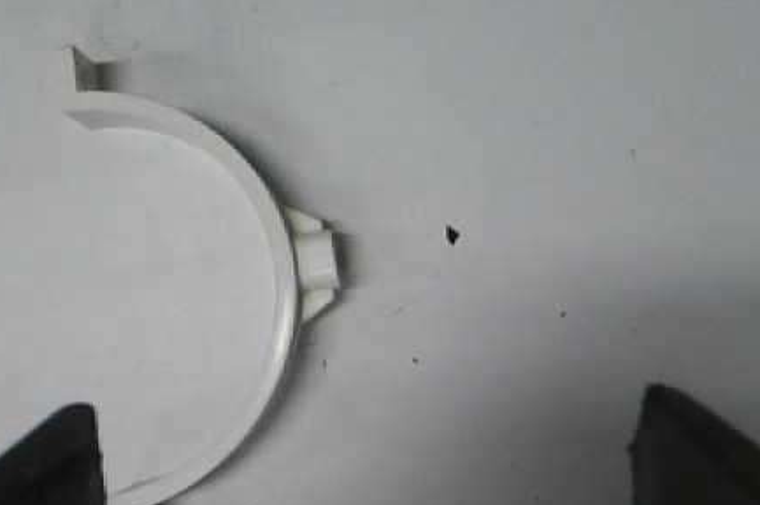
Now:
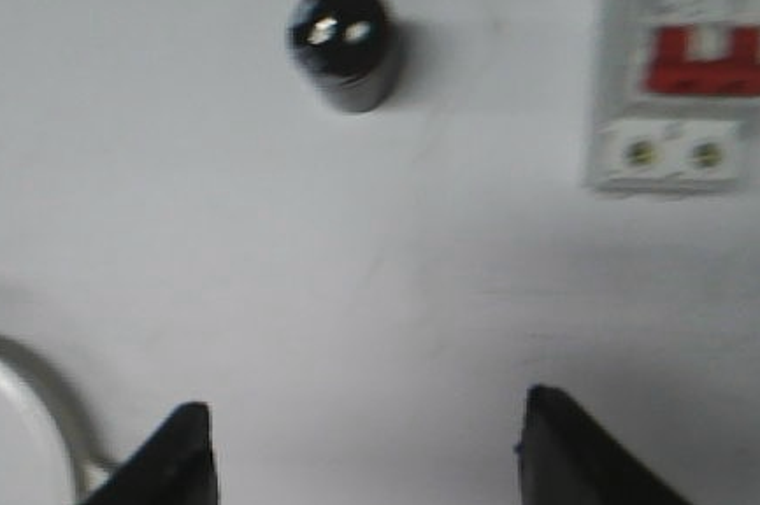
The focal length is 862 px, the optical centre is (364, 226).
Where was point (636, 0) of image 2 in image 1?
out of view
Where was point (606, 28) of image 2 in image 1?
out of view
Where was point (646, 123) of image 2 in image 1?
out of view
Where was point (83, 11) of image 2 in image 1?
out of view
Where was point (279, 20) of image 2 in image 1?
out of view
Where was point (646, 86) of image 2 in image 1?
out of view
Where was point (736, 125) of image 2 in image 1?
out of view
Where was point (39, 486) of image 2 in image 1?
out of view
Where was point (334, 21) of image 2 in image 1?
out of view
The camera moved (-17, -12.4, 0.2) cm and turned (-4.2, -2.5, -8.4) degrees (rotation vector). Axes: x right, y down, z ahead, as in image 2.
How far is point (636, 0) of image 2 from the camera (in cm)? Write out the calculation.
In image 1: out of view, so can't triangulate
Estimated depth ≈ 22.3 cm
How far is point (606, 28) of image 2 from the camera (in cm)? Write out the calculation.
In image 1: out of view, so can't triangulate
Estimated depth ≈ 26.4 cm
